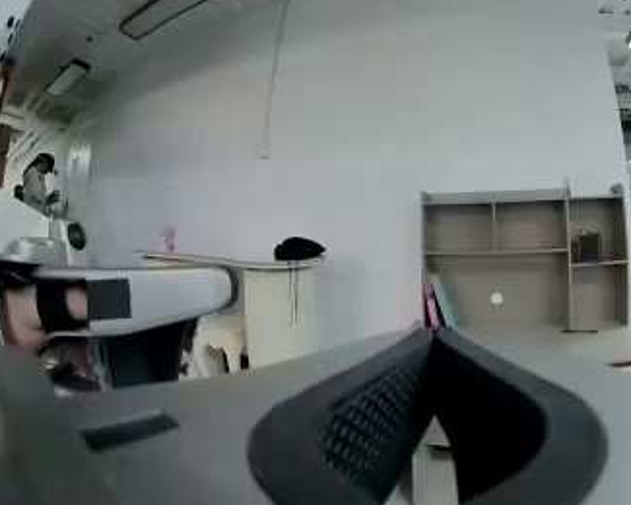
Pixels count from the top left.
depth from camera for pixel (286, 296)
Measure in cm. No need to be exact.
The camera is separated from pixel (286, 296) by 123 centimetres.
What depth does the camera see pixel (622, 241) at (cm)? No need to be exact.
The camera is separated from pixel (622, 241) by 75 centimetres.
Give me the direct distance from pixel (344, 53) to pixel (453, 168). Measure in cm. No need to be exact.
Measured point to point, pixel (344, 53) and pixel (453, 168) are 97 centimetres apart.
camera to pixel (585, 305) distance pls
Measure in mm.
Relative to the camera, pixel (585, 305) sits at a depth of 926 millimetres.
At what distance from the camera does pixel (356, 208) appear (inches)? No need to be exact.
Pixel (356, 208) has a depth from the camera of 58 inches.
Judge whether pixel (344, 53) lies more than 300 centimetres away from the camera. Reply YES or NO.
NO
